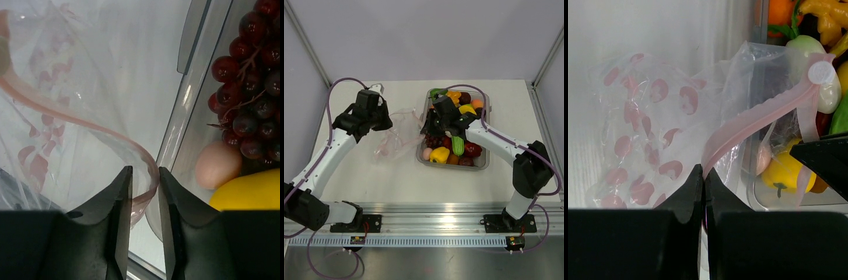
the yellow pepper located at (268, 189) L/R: right
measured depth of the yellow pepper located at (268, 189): 7.8 in
